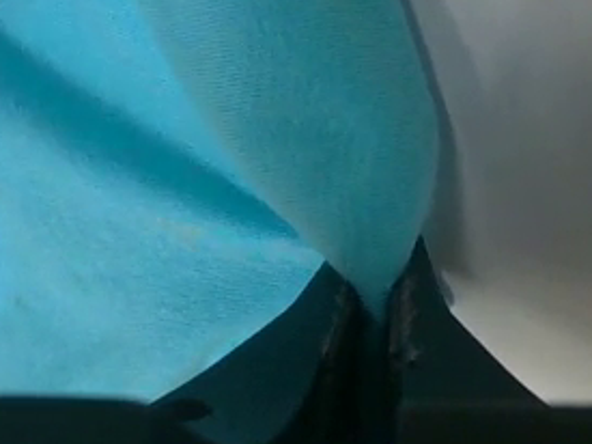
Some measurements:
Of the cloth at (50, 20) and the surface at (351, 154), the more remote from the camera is the cloth at (50, 20).
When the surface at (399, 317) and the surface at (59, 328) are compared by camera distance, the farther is the surface at (59, 328).
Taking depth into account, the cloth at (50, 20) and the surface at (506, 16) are 3.5 inches apart.
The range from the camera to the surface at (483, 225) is 5.5 inches.
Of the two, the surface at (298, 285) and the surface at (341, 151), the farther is the surface at (298, 285).
